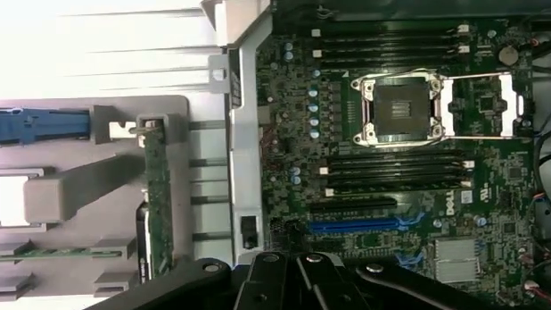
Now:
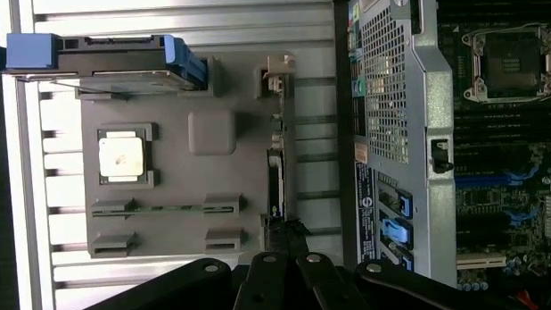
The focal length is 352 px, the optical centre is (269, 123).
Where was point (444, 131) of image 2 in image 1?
[252, 208]
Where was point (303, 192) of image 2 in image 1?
[199, 233]
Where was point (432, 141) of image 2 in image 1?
[242, 218]
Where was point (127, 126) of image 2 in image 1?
[19, 171]
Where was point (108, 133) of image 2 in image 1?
[0, 178]
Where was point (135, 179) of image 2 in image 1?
[27, 223]
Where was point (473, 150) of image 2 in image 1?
[365, 194]
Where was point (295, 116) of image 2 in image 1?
[190, 159]
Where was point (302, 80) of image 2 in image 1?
[199, 123]
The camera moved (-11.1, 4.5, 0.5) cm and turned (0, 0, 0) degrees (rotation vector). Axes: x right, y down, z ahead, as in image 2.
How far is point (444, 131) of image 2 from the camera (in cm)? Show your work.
In image 1: (252, 208)
Lens distortion: small
With the camera's turn undone = (252, 208) rotated by (0, 0, 0) degrees = (252, 208)
Disparity in x = 252 - 444 = -192 px
Pixels from centre = 252 - 269 = -17 px
Depth = (focal length * move right - pixels from centre * move ahead) / disparity = (352 * (-11.1) - (-17) * 0.5) / (-192) = (-3907.2 - (-8.5)) / (-192) = -3898.7 / (-192) = 20.3 cm
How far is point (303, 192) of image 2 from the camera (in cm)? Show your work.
In image 1: (199, 233)
Lens distortion: small
With the camera's turn undone = (199, 233) rotated by (0, 0, 0) degrees = (199, 233)
Disparity in x = 199 - 303 = -104 px
Pixels from centre = 199 - 269 = -70 px
Depth = (focal length * move right - pixels from centre * move ahead) / disparity = (352 * (-11.1) - (-70) * 0.5) / (-104) = (-3907.2 - (-35)) / (-104) = -3872.2 / (-104) = 37.2 cm
